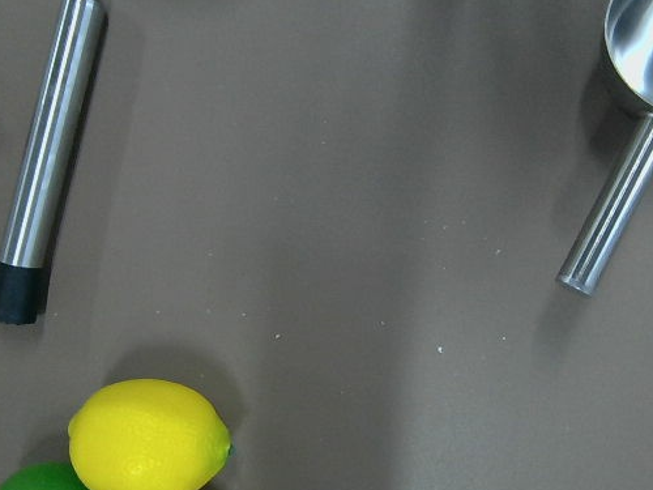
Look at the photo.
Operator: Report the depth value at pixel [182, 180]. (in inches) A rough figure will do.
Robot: 15in
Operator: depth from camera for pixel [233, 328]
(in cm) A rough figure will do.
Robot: 37cm
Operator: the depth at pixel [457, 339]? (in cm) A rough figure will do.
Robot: 34cm
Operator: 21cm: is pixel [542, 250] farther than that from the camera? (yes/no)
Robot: Yes
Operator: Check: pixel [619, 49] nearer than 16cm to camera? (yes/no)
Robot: No
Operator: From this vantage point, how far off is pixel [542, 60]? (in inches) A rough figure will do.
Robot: 13in
